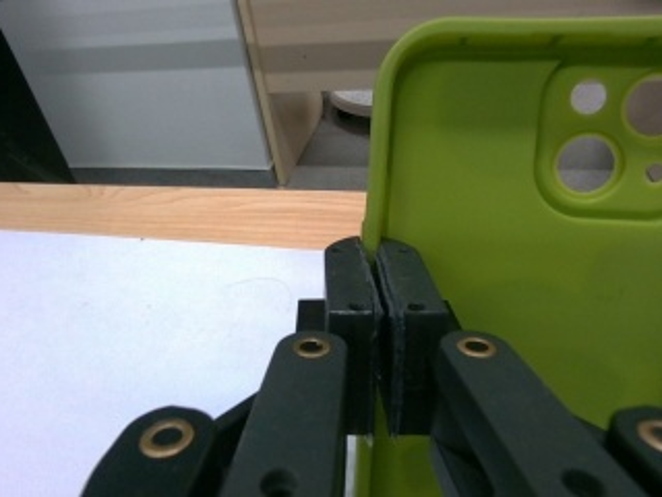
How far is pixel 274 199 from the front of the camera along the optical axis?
359 millimetres

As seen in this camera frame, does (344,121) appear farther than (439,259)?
Yes

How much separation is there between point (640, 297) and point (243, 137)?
141.7cm

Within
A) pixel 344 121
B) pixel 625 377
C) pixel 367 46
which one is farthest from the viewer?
pixel 344 121

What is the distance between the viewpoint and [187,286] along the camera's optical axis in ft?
0.855

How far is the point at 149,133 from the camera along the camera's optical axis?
4.873 ft

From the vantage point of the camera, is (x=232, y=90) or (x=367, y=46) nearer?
(x=367, y=46)

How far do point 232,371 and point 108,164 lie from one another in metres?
1.630

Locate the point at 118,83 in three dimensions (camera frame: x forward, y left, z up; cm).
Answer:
(138.9, 66.0, 51.2)

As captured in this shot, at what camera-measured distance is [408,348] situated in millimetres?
75

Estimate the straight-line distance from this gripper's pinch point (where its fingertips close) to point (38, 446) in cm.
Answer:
17.4

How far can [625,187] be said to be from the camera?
0.099 meters

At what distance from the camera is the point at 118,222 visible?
35.9 cm

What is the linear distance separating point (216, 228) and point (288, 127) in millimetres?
1259

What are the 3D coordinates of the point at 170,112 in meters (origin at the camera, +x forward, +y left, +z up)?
(1.419, 0.508, 0.430)

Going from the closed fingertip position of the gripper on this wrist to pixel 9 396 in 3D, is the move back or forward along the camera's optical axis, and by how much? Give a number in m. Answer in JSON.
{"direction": "forward", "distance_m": 0.101}

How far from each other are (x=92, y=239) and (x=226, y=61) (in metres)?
1.110

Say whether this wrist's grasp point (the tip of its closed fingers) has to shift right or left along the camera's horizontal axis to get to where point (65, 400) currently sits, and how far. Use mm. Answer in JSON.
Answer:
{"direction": "left", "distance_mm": 132}

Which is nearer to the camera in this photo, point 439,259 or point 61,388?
point 439,259

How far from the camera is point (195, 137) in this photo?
146.1cm

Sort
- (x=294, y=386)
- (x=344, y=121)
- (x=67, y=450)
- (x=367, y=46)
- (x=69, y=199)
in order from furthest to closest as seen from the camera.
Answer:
(x=344, y=121), (x=367, y=46), (x=69, y=199), (x=67, y=450), (x=294, y=386)

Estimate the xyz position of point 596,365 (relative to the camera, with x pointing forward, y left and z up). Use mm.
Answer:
(110, -65, -29)

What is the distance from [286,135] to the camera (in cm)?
151.9

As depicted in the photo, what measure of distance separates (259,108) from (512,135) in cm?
135.4

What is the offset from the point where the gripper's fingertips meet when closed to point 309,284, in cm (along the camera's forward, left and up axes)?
(13.7, 2.1, -1.4)

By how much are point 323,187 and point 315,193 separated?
44.91 inches

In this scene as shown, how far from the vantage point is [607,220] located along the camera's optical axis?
10.4 centimetres
